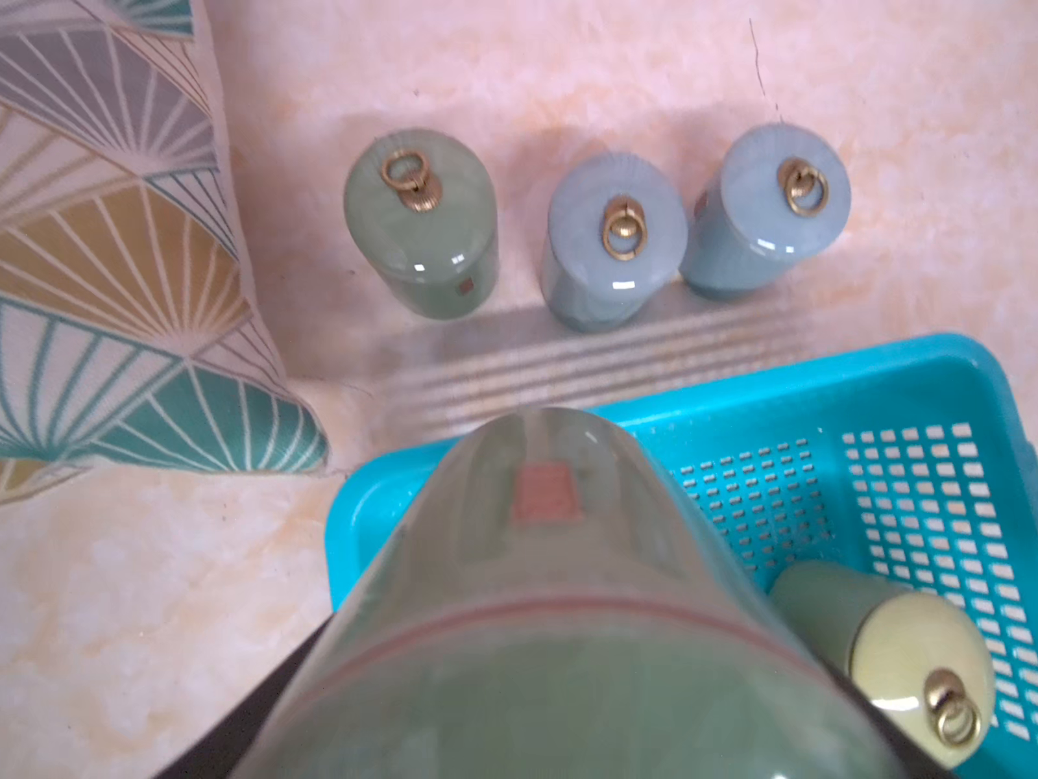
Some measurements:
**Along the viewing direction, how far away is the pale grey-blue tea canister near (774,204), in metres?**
About 0.252 metres.

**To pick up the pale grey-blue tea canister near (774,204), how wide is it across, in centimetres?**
About 7.5 centimetres.

